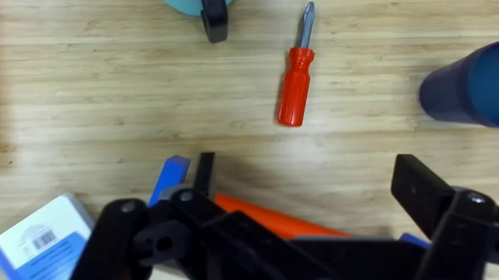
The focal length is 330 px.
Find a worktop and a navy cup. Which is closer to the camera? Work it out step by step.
Worktop: pixel (116, 110), depth ~ 32.3 cm
Navy cup: pixel (473, 85), depth ~ 27.7 cm
Comparison: 27.7 < 32.3
Closer to the camera: navy cup
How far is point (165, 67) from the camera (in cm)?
32.8
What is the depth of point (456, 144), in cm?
34.9
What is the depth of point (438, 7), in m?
0.352
